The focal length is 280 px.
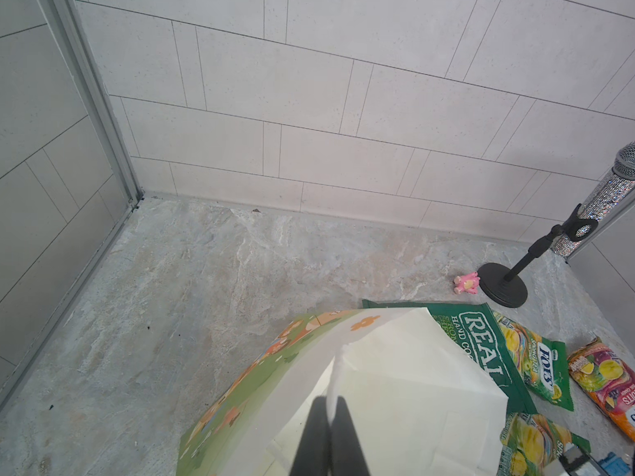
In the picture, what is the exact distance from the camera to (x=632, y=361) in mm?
550

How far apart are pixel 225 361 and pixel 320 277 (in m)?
0.23

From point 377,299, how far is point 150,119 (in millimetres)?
574

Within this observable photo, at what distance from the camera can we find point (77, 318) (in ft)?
1.47

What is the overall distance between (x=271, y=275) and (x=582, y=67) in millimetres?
695

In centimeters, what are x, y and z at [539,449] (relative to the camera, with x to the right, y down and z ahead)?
(33.8, 29.8, 38.7)

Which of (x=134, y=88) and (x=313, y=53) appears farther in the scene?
(x=134, y=88)

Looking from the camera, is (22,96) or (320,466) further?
(22,96)

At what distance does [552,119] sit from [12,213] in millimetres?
964

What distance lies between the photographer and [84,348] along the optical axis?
16.54 inches

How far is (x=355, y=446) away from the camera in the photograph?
0.07 metres

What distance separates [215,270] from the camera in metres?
0.55

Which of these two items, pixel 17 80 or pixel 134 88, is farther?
pixel 134 88

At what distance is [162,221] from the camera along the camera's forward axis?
1.999 ft

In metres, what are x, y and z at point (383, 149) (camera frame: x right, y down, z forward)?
(0.150, -0.184, 0.620)

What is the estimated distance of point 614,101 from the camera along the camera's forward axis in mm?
546

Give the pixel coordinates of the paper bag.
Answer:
(394, 395)

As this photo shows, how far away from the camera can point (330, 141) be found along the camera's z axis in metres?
0.61
